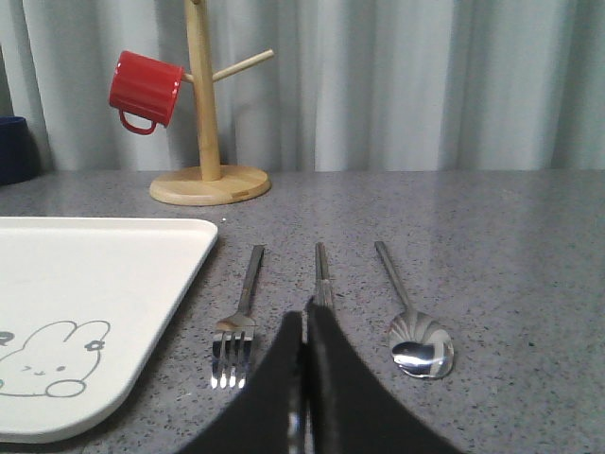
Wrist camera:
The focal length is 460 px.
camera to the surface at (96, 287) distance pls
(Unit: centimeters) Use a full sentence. The surface at (96, 287) appears at a camera distance of 35.3 centimeters.
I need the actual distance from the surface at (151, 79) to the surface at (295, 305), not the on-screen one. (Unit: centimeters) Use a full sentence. From the surface at (151, 79) to the surface at (295, 305) it is 31.4 centimeters.
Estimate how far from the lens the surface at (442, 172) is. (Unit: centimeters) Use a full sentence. The surface at (442, 172) appears at a camera distance of 65.6 centimeters.
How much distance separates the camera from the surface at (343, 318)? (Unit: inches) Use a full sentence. The camera sees the surface at (343, 318) at a depth of 12.3 inches.
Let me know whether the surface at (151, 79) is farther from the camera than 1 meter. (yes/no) no
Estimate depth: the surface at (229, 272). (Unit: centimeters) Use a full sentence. Measured from the camera, the surface at (229, 272) is 37.6 centimeters away.
